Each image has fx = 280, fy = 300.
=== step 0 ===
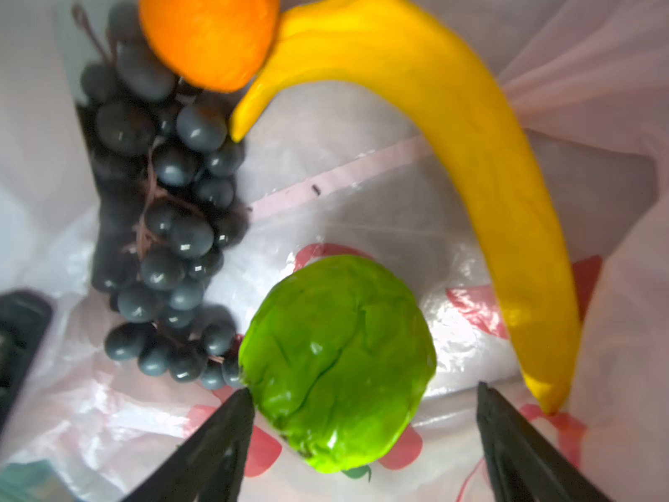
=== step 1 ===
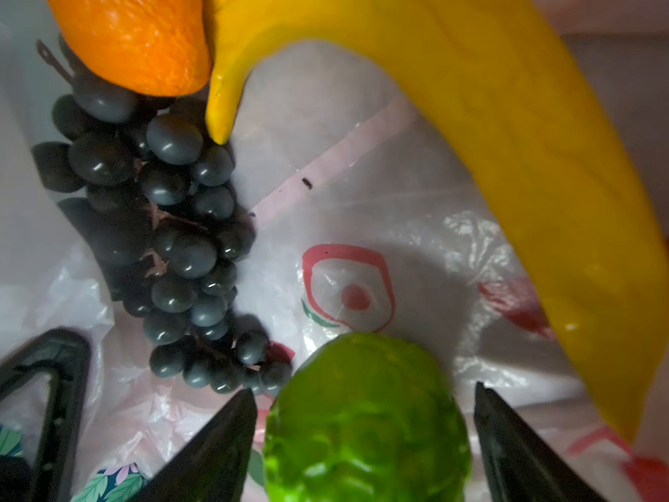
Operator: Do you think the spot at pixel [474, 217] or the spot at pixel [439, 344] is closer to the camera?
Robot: The spot at pixel [474, 217], by the look of it.
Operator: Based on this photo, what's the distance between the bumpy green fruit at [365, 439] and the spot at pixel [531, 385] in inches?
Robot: I get 2.5 inches.
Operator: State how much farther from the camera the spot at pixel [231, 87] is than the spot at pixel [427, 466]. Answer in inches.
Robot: Roughly 1.3 inches.
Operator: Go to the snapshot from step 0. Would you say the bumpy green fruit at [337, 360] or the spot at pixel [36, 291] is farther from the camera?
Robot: That would be the spot at pixel [36, 291].
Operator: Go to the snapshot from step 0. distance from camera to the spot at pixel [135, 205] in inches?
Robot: About 5.6 inches.
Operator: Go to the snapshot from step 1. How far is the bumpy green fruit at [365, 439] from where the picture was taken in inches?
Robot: The depth is 3.3 inches.
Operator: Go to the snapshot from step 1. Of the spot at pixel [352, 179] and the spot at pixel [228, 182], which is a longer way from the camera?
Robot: Farther: the spot at pixel [228, 182]
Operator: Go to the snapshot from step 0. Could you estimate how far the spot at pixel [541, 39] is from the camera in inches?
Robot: Its depth is about 3.7 inches.
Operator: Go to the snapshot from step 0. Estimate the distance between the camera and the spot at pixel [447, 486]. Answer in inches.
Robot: Roughly 6.0 inches from the viewpoint.
